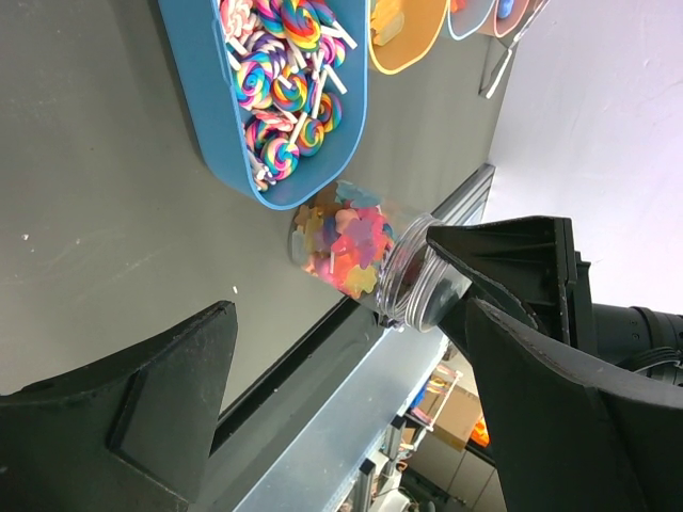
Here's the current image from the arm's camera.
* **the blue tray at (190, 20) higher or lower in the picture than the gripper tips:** Higher
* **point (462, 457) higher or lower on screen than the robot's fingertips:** Lower
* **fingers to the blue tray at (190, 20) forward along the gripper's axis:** 9.3 centimeters
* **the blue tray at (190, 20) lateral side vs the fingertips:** Left
